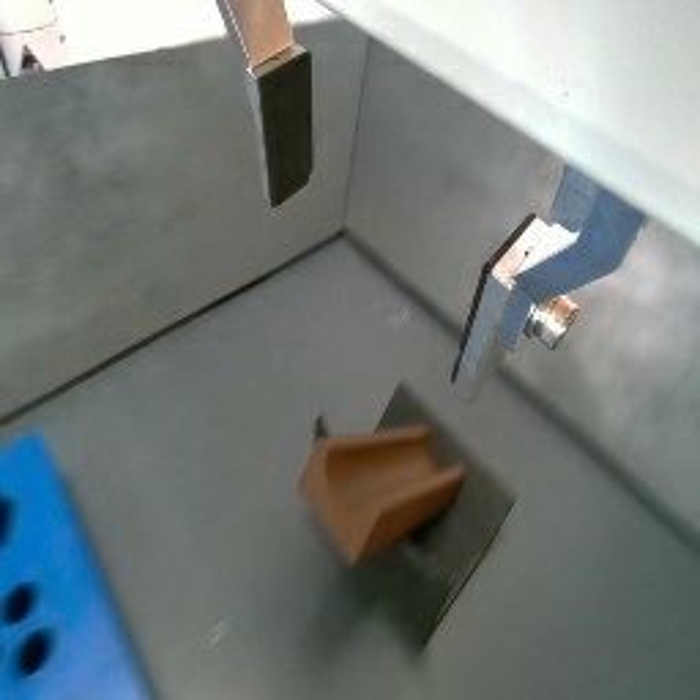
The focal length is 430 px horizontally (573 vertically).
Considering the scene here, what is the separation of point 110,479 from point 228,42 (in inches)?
14.89

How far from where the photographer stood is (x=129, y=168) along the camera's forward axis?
0.427 metres

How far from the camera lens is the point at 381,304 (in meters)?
0.503

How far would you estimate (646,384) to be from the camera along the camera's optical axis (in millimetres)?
388

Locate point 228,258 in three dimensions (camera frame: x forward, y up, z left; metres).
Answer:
(0.478, 0.080, 0.127)

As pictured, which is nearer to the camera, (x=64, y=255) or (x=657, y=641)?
(x=657, y=641)

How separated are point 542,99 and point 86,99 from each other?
465 mm

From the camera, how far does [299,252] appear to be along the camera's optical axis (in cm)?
53.0

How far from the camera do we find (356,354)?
17.87 inches

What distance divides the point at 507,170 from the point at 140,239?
396 millimetres

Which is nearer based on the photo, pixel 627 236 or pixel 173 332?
pixel 627 236

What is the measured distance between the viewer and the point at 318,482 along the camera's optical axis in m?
0.240

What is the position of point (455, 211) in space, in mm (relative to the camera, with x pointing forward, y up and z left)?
(497, 123, -132)

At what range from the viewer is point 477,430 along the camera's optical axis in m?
0.409

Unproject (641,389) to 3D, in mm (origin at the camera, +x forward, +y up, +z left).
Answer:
(389, -25, -275)

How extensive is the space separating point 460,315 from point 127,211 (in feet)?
1.174

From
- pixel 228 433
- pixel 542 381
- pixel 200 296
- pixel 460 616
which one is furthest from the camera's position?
pixel 200 296

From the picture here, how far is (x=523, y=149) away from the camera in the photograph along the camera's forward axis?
18.60 inches

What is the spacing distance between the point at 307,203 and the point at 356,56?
0.184m

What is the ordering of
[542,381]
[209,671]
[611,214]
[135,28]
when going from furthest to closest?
[135,28]
[542,381]
[209,671]
[611,214]

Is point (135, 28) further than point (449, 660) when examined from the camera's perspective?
Yes

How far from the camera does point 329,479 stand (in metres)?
0.242

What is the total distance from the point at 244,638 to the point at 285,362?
20.3 centimetres
